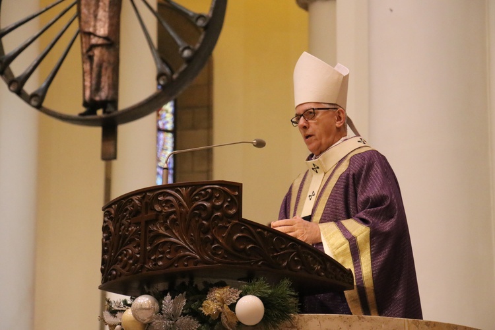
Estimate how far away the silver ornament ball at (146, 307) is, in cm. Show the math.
Endpoints: (144, 294), (144, 323)
Actual span ≈ 10.2 cm
Span in pixels = 323 − 294 = 29 px
Focal length ≈ 1830 px
Distance = focal length × actual span ÷ span in pixels = 1830 × 10.2 ÷ 29 = 643.7 cm
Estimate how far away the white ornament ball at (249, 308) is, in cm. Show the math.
Endpoints: (249, 294), (249, 325)
Actual span ≈ 10.4 cm
Span in pixels = 325 − 294 = 31 px
Distance = focal length × actual span ÷ span in pixels = 1830 × 10.4 ÷ 31 = 613.9 cm
